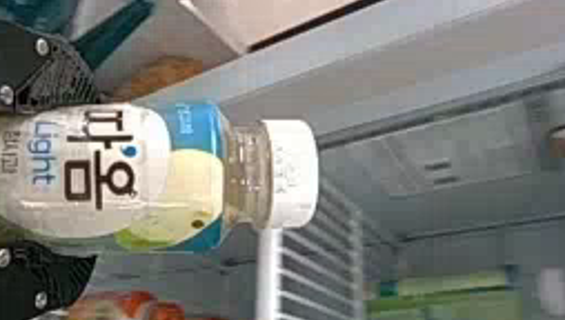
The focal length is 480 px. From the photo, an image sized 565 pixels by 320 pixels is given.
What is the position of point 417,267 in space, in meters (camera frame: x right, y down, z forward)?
(0.176, 0.143, 0.643)

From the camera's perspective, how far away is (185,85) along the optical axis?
409 mm

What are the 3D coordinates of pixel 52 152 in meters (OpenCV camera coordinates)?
(-0.070, -0.002, 0.142)

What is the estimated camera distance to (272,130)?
0.17 m

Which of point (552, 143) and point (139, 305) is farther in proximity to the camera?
point (139, 305)

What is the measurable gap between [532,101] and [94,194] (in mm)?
331

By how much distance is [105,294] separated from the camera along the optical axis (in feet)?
1.58

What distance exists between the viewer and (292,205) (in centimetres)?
15.9

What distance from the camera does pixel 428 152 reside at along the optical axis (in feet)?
1.43

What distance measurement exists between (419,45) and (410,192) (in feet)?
0.75

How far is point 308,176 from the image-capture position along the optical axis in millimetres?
164

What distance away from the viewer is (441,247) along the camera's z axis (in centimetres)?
63.4

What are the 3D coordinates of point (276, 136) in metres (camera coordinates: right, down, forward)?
(-0.002, -0.008, 0.166)

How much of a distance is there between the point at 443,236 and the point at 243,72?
39.0cm

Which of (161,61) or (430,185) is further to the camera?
(161,61)

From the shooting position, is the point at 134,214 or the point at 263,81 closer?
the point at 134,214

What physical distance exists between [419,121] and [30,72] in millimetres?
309

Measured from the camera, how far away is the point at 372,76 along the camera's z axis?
0.34 metres

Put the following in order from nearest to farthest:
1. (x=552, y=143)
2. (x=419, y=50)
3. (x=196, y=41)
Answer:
(x=419, y=50)
(x=552, y=143)
(x=196, y=41)

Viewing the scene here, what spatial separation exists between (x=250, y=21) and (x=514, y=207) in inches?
48.04

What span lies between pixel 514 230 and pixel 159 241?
0.55m

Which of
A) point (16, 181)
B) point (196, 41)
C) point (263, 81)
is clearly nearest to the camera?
point (16, 181)

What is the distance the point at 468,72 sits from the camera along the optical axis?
337mm
